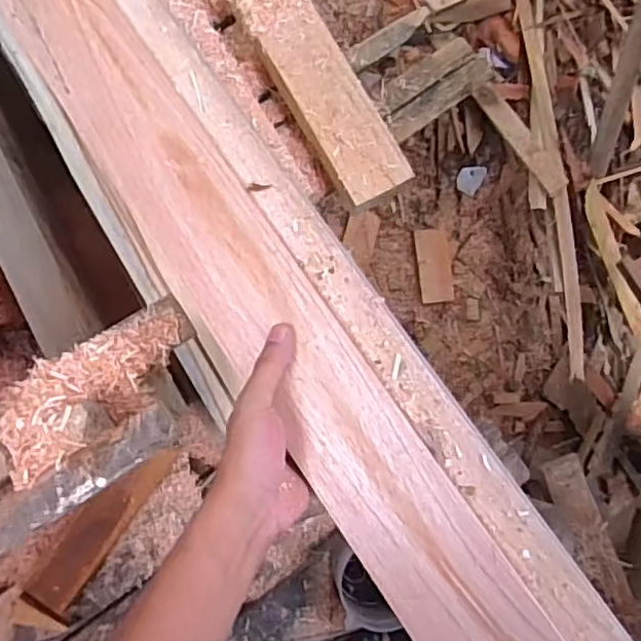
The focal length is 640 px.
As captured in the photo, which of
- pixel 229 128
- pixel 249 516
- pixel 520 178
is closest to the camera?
pixel 249 516

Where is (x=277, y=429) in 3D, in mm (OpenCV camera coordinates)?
(-28, 73, 428)

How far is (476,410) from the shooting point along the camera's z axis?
1973 millimetres

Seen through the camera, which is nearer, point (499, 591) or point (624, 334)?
point (499, 591)

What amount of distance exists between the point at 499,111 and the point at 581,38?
0.413 metres

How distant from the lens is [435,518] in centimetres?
42.0

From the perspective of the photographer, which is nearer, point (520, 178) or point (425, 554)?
point (425, 554)

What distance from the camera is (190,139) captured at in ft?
1.596

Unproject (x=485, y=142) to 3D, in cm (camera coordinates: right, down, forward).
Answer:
(46.3, -49.8, 178.1)

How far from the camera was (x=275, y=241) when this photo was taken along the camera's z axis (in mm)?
469

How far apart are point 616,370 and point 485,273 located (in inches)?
28.73

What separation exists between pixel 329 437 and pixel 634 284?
173.0 cm

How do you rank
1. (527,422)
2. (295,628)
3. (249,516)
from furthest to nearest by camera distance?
(527,422) → (295,628) → (249,516)

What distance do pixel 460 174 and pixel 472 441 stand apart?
150.2 cm

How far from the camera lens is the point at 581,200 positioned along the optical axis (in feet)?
5.860

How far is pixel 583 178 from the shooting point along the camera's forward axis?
174.0cm

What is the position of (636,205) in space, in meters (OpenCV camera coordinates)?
(0.993, -0.359, 1.993)

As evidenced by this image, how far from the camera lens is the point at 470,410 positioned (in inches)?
77.65

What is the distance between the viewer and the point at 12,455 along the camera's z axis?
1.649 ft

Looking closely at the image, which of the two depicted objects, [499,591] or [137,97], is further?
[137,97]

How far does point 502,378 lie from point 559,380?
0.211m

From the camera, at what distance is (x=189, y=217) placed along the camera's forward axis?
1.584 ft

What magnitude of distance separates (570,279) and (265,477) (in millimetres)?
1492
